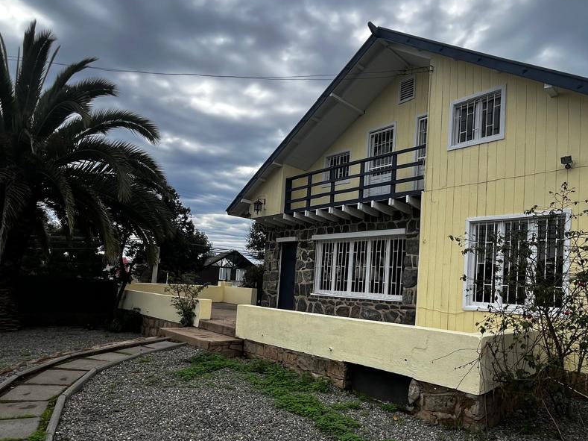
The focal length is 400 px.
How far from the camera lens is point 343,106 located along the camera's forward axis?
35.7 ft

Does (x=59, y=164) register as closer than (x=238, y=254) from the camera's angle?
Yes

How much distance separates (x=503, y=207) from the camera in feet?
21.6

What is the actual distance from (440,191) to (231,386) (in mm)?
5159

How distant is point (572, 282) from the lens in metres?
4.24

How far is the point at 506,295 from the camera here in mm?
4920

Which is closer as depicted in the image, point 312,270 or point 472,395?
point 472,395

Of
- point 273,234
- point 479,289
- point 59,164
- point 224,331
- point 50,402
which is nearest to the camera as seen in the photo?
point 50,402

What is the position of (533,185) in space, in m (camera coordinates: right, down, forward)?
(3.93, -0.56, 6.30)

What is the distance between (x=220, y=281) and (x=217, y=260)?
1047cm

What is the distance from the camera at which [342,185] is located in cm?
1106

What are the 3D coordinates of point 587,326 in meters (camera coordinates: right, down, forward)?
(3.37, 1.21, 4.19)

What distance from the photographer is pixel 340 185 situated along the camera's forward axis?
1111 centimetres

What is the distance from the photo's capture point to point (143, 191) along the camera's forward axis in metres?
11.3

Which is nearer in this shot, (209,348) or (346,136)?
(209,348)

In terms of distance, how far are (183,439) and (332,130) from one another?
922 centimetres

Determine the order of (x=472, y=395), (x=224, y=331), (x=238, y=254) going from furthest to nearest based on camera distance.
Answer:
(x=238, y=254), (x=224, y=331), (x=472, y=395)

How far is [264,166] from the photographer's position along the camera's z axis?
1227cm

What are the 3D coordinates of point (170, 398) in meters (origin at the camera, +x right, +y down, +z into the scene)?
(-1.60, 2.36, 5.23)

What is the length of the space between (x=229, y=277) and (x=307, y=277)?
2189 centimetres

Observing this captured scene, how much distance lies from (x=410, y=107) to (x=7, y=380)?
9.36 meters

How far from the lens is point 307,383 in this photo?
19.1ft

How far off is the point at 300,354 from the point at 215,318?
4352mm
